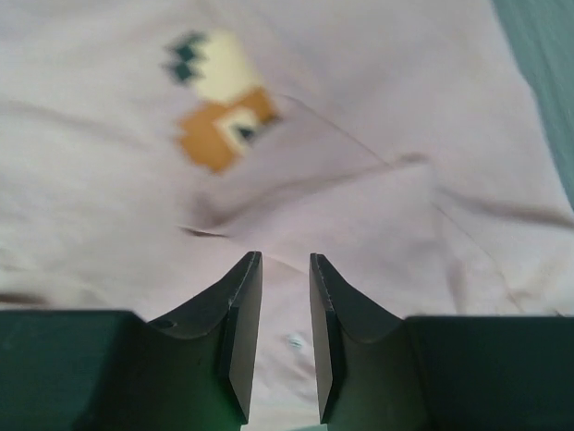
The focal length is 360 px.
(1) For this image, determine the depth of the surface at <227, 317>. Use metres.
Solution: approx. 0.079 meters
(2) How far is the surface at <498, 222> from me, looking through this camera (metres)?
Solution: approx. 0.251 meters
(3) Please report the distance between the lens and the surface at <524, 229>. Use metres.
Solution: approx. 0.253 meters
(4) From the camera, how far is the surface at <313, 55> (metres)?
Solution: approx. 0.213 meters
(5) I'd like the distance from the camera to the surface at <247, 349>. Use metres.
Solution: approx. 0.100 meters
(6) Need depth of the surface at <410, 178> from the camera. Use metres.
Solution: approx. 0.238 meters
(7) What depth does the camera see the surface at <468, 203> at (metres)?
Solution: approx. 0.246 meters
